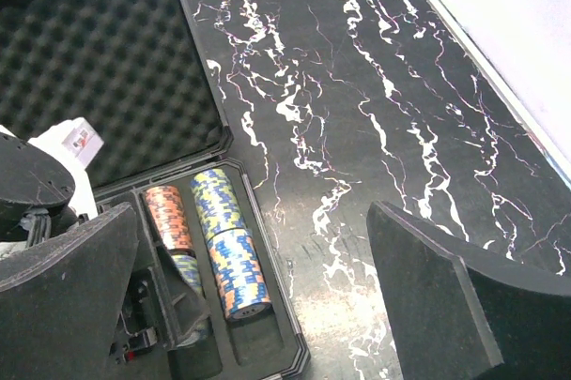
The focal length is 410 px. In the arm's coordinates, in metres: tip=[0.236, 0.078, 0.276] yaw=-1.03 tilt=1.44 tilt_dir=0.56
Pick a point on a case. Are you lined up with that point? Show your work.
Case: at (68, 46)
Spot straight below the gripper: (298, 321)
Error right in the image ≈ -0.198 m
Error up in the image ≈ 0.240 m
Image right, in the arm's axes = (cos(yaw), sin(yaw)) = (cos(-1.03), sin(-1.03)) = (0.515, -0.857)
Image up, in the arm's axes = (-sin(yaw), cos(yaw)) = (0.857, 0.515)
Move = error right · image right + error up · image up = -0.198 · (0.515, -0.857) + 0.240 · (0.857, 0.515) = (0.104, 0.293) m
New position = tip + move = (0.236, 0.078) + (0.104, 0.293) = (0.340, 0.371) m
Length of the move = √(0.104² + 0.293²) = 0.311 m
Lined up (within 0.02 m)? 0.311 ≥ 0.02, so no
